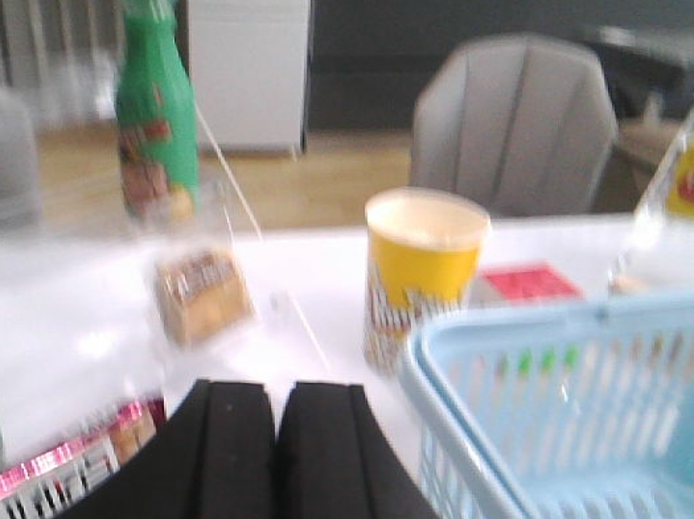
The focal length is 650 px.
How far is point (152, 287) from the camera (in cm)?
52.9
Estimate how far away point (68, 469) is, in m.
0.415
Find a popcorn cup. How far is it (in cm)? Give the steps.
Position in the image: (435, 276)
Edges: (368, 280), (470, 281)
Span in pixels = √((470 − 368)² + (281 − 280)²) = 102 px
Physical span ≈ 9.7 cm
Distance = focal length × physical span ÷ span in pixels = 650 × 9.7 ÷ 102 = 61.8 cm
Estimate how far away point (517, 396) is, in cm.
49.6
